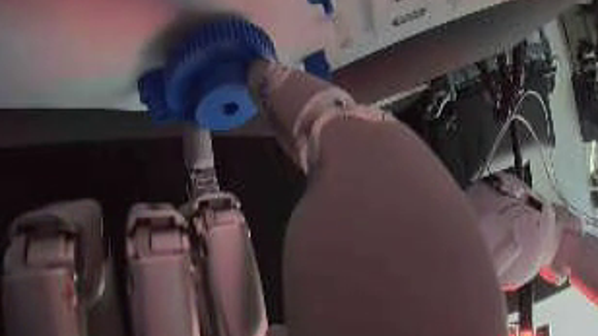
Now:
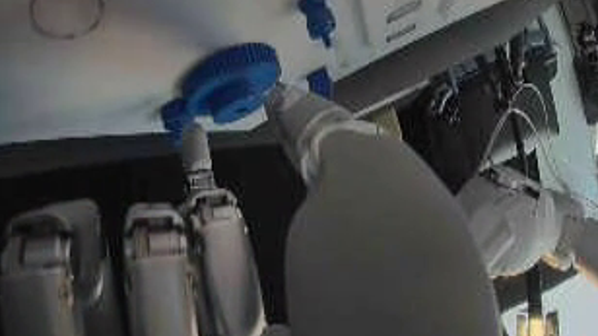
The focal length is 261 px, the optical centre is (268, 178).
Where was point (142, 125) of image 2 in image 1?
[116, 100]
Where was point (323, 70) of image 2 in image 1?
[321, 54]
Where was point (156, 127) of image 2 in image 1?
[132, 103]
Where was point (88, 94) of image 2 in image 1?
[50, 56]
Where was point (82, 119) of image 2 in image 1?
[47, 87]
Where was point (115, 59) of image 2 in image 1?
[77, 12]
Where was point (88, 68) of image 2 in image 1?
[47, 23]
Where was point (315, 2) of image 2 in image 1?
out of view
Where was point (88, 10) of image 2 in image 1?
out of view
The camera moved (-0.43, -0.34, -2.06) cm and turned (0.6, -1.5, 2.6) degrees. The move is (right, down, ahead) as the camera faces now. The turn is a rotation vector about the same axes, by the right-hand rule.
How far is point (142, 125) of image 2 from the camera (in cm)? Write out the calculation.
Match in image 1: (116, 100)
Lens distortion: too large to triangulate
Depth ≈ 17.1 cm
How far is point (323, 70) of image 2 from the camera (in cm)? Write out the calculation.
Match in image 1: (321, 54)
Lens distortion: too large to triangulate
Depth ≈ 21.3 cm
